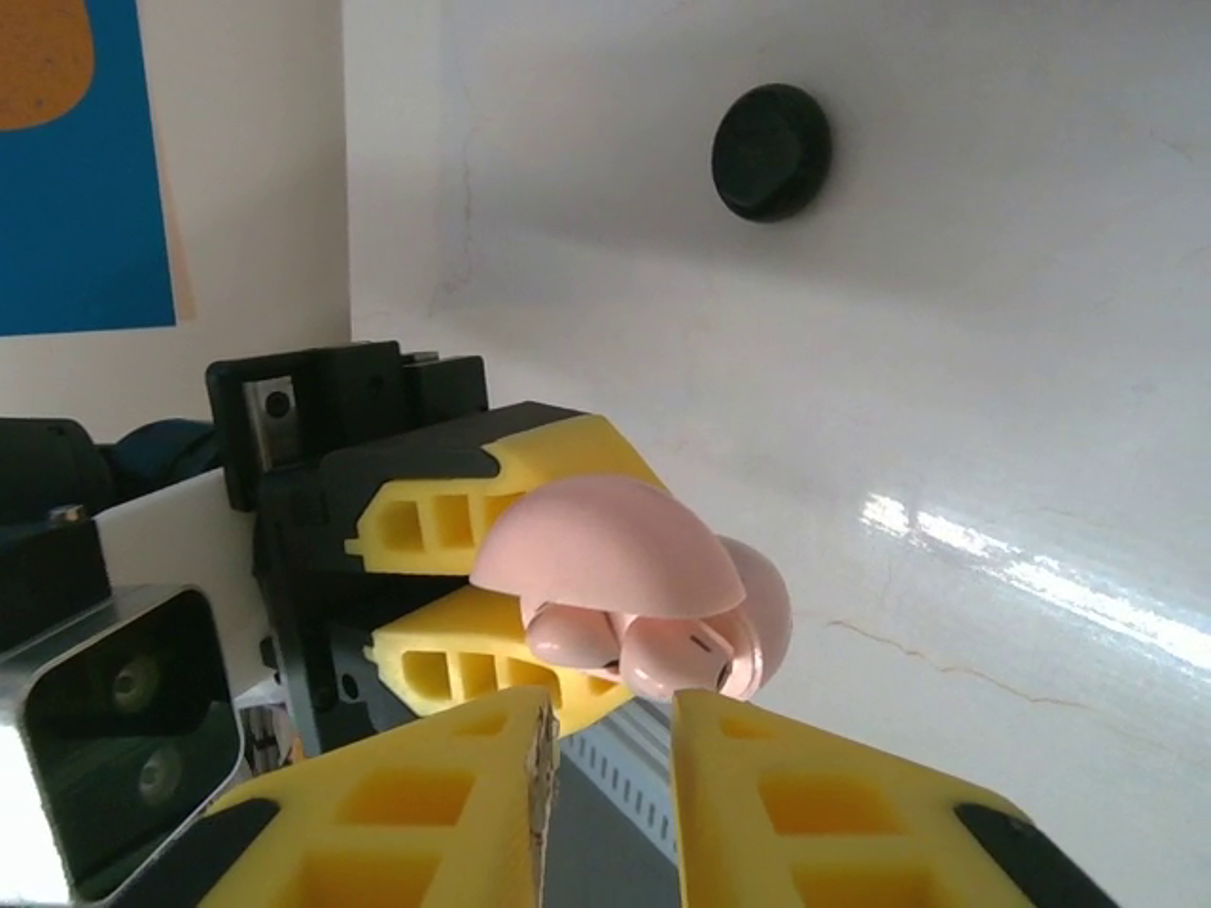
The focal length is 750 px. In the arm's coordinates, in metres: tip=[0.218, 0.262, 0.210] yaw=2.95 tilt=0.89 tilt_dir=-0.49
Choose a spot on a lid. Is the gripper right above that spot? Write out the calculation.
Lid: at (596, 540)
Spot straight below the gripper: (761, 647)
Offset right in the image ≈ -0.015 m
Offset up in the image ≈ 0.018 m
Image right, in the arm's axes = (cos(yaw), sin(yaw)) = (cos(2.95), sin(2.95)) = (-0.982, 0.190)
Image up, in the arm's axes = (-sin(yaw), cos(yaw)) = (-0.190, -0.982)
Move = offset right × image right + offset up × image up = -0.015 × (-0.982, 0.190) + 0.018 × (-0.190, -0.982) = (0.011, -0.021) m
Target = tip + move = (0.218, 0.262) + (0.011, -0.021) = (0.229, 0.241) m
Distance to move = √(0.011² + (-0.021)²) = 0.024 m
Lined up (within 0.02 m)? 0.024 ≥ 0.02, so no
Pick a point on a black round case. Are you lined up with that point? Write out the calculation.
Black round case: at (771, 152)
Spot straight below the gripper: (761, 647)
Offset right in the image ≈ -0.120 m
Offset up in the image ≈ 0.098 m
Image right, in the arm's axes = (cos(yaw), sin(yaw)) = (cos(2.95), sin(2.95)) = (-0.982, 0.190)
Image up, in the arm's axes = (-sin(yaw), cos(yaw)) = (-0.190, -0.982)
Move = offset right × image right + offset up × image up = -0.120 × (-0.982, 0.190) + 0.098 × (-0.190, -0.982) = (0.099, -0.119) m
Target = tip + move = (0.218, 0.262) + (0.099, -0.119) = (0.317, 0.143) m
Distance to move = √(0.099² + (-0.119)²) = 0.155 m
Lined up (within 0.02 m)? 0.155 ≥ 0.02, so no
